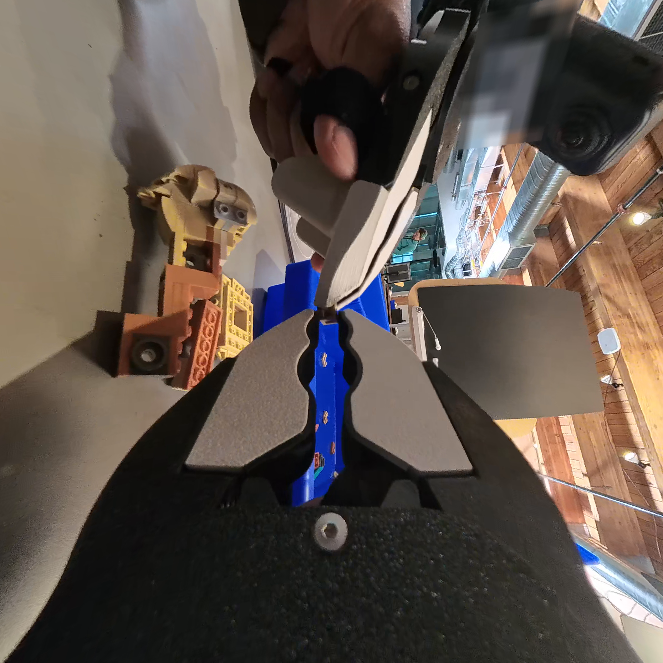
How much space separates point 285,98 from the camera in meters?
0.147

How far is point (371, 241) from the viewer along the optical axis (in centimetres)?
12.3

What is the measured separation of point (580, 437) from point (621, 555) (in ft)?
4.141

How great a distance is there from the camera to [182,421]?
73mm

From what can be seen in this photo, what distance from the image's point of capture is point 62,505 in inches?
3.81

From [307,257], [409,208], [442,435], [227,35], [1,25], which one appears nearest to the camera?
[442,435]

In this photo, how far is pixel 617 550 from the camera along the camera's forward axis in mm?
3304

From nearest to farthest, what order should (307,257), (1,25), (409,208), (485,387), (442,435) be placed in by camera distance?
(442,435) < (1,25) < (409,208) < (307,257) < (485,387)

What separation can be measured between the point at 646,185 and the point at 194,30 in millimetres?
3173

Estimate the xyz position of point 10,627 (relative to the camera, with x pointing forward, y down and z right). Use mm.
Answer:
(81, 84, -91)

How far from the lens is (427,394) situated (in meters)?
0.084

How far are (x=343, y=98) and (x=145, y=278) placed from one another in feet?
0.385

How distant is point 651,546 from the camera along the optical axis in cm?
310.7

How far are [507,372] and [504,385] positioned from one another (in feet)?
0.100

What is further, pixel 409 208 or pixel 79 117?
pixel 409 208

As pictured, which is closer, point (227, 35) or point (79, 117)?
point (79, 117)

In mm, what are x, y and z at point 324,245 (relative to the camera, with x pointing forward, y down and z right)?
(169, -51, -4)

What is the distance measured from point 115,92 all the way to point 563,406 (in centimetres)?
80.7

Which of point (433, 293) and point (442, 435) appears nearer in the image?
point (442, 435)

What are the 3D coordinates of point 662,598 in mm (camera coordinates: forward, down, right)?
(2165, 2005, 2487)

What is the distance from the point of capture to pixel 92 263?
11.4cm

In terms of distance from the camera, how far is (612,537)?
3331 millimetres

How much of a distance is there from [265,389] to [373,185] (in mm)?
89
